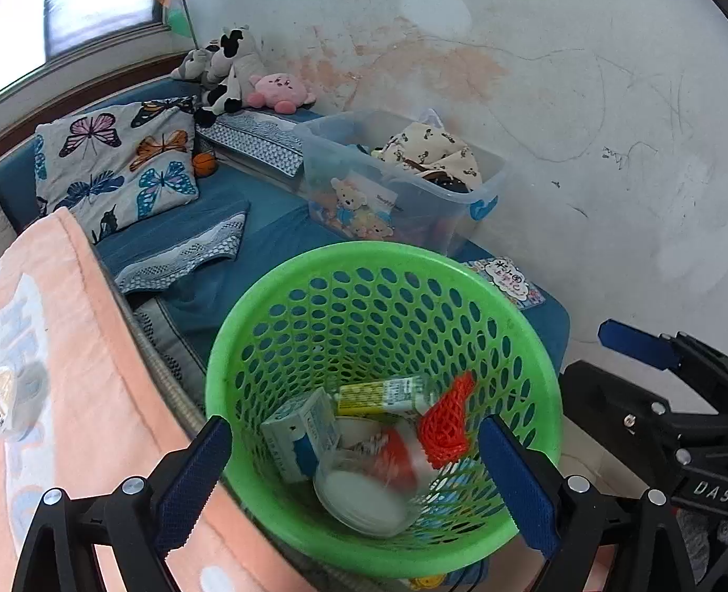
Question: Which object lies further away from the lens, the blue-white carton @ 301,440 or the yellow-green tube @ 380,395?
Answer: the yellow-green tube

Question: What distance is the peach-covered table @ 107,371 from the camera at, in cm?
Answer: approx. 17.7 centimetres

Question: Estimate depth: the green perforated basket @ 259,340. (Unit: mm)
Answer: approx. 245 millimetres

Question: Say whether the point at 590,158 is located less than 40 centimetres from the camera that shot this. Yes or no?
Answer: no

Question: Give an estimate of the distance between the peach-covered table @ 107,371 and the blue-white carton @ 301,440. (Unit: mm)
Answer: approx. 172 millimetres

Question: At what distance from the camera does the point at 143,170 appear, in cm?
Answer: approx. 76.5 centimetres

